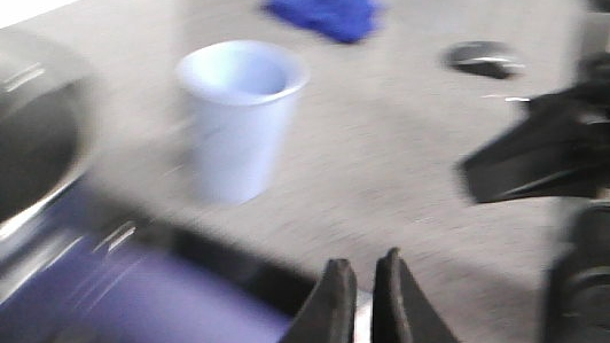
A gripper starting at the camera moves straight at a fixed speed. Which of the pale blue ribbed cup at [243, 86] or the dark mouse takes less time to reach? The pale blue ribbed cup.
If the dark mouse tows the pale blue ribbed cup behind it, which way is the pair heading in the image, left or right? Right.
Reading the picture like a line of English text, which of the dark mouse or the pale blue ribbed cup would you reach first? The pale blue ribbed cup.
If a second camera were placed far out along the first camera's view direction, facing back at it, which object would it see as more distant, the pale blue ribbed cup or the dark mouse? The pale blue ribbed cup.
